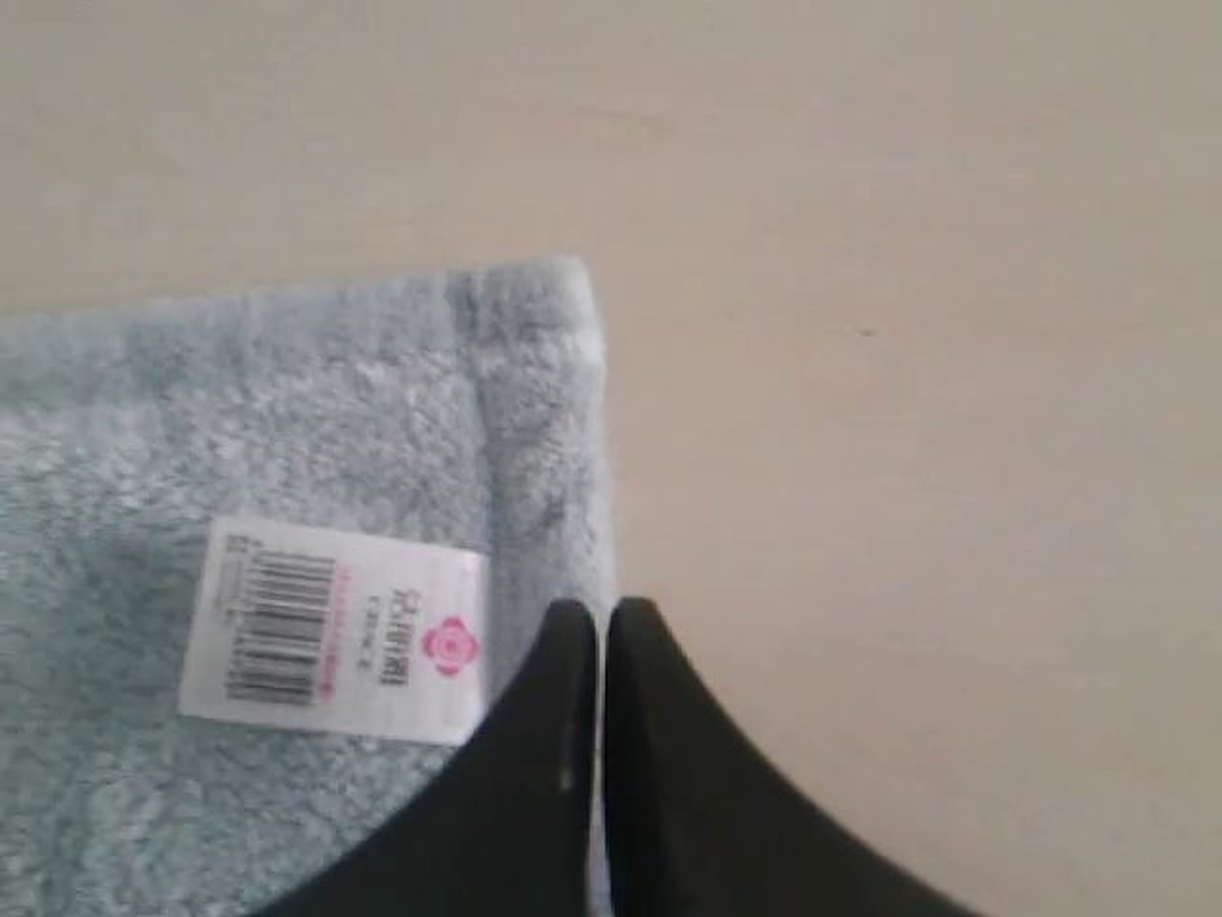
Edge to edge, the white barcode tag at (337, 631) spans 3 centimetres.
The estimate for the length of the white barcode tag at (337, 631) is 5 centimetres.
